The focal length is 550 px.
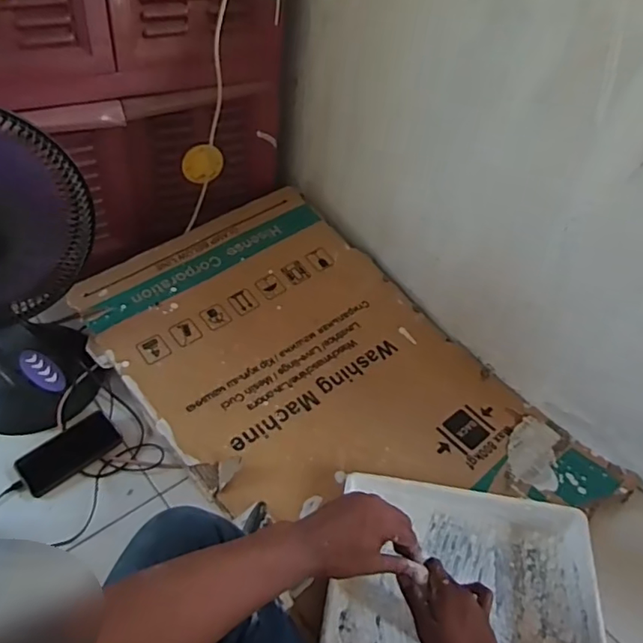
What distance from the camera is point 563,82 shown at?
2.750 feet

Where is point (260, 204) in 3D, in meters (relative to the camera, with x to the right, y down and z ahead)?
(-0.147, -0.278, 1.305)

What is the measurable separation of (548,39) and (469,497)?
0.71 meters

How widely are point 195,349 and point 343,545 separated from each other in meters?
0.56

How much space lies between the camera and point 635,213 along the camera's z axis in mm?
827

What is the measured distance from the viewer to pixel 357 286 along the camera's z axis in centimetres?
122.2

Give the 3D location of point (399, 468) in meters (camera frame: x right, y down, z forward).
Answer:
(0.136, 0.258, 0.972)

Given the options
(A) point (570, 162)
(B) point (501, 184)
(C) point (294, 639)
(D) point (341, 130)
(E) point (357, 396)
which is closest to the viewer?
(C) point (294, 639)

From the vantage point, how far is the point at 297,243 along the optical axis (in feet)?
4.08

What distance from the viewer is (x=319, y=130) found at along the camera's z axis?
1.28 meters

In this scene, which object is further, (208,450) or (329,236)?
(329,236)

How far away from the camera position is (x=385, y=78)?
3.575ft

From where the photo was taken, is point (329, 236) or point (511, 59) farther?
point (329, 236)

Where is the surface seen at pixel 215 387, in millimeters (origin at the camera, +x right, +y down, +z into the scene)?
(-197, 123, 1011)

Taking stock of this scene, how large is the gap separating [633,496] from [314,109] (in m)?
1.00

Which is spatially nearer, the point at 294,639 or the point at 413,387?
the point at 294,639

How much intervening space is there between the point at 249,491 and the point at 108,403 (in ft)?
1.04

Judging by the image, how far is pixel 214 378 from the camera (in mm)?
1024

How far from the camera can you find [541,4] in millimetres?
820

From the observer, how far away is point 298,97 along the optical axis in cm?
127.9

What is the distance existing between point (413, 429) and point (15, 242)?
2.496 ft

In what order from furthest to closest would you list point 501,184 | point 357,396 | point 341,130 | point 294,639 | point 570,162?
point 341,130 → point 357,396 → point 501,184 → point 570,162 → point 294,639

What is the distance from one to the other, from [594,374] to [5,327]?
102.7 cm
